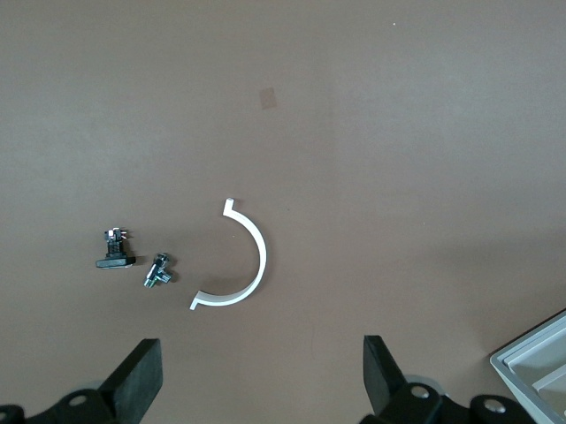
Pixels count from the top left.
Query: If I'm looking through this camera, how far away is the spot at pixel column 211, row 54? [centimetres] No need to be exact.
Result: about 51 cm
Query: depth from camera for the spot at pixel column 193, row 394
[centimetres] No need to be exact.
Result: about 60 cm
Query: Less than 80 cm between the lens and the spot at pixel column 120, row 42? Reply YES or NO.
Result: YES
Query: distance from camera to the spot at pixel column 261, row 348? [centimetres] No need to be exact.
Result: about 58 cm
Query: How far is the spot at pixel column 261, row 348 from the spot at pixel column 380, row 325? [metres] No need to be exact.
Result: about 0.20 m
